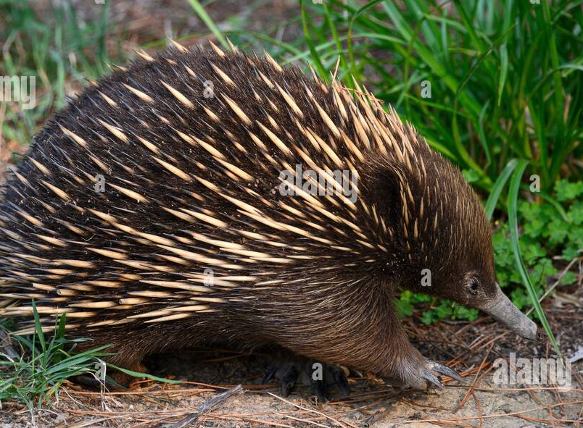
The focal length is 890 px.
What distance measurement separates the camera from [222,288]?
10.3 ft

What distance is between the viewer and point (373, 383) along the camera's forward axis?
371cm

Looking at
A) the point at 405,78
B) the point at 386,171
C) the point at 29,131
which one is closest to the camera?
the point at 386,171

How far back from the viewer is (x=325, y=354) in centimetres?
331

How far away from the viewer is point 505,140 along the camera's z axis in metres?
3.96

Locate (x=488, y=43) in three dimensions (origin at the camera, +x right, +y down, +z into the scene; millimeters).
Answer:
(891, -771, 3998)

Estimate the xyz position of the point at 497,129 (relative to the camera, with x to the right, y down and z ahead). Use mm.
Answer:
(914, -372, 3911)

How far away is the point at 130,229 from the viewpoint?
10.1 ft

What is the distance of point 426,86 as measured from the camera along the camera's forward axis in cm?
409

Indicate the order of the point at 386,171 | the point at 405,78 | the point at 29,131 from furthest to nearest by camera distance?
the point at 29,131 > the point at 405,78 > the point at 386,171

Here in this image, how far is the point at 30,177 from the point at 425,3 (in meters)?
2.07

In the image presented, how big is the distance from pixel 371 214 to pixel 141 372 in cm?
119

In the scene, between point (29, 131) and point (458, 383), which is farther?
point (29, 131)

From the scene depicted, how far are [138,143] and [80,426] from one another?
1033mm

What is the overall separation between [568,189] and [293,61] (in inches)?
56.9

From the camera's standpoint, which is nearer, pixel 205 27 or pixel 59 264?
pixel 59 264

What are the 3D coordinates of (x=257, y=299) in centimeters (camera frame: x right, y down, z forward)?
(-12, 30, 316)

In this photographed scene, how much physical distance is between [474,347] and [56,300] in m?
1.76

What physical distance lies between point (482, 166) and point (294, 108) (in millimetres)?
1391

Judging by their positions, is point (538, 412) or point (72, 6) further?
point (72, 6)

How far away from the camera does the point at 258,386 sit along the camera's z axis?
11.8ft

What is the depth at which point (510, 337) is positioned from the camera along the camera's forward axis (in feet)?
12.6

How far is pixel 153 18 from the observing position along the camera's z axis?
568 cm
